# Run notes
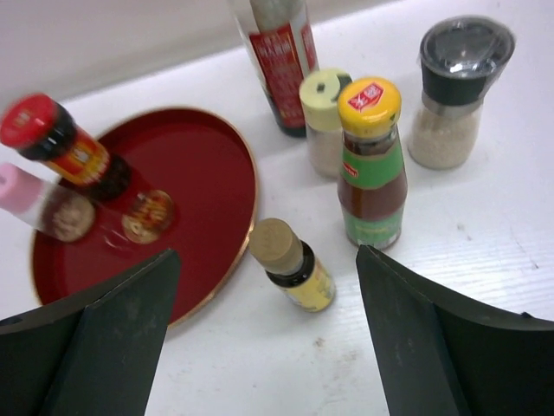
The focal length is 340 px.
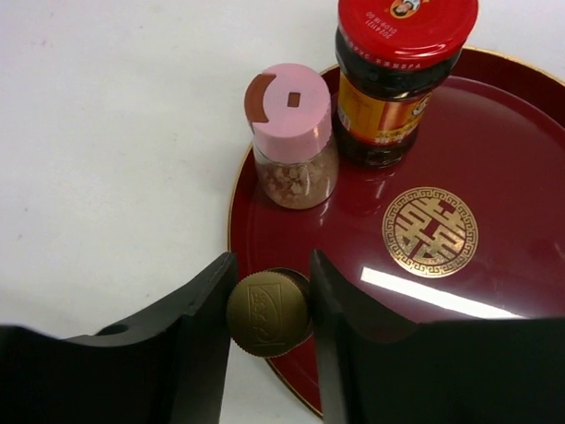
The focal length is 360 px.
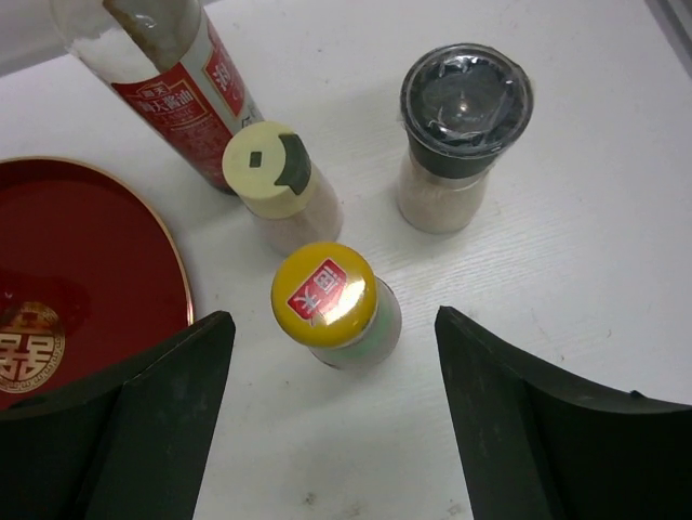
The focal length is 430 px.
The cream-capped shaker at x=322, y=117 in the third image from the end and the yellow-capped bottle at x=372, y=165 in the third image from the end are 109 millimeters apart.
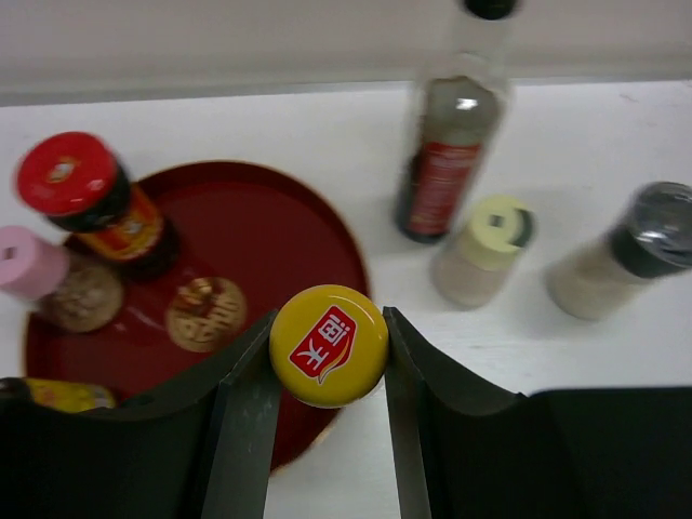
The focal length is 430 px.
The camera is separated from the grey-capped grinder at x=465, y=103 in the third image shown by 202 millimeters.
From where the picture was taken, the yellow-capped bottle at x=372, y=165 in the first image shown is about 205 millimeters away.
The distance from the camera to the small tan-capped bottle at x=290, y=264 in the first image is 209 millimeters.
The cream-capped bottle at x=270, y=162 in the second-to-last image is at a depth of 232 millimeters.
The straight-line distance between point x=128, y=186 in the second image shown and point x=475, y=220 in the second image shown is 283 millimeters.
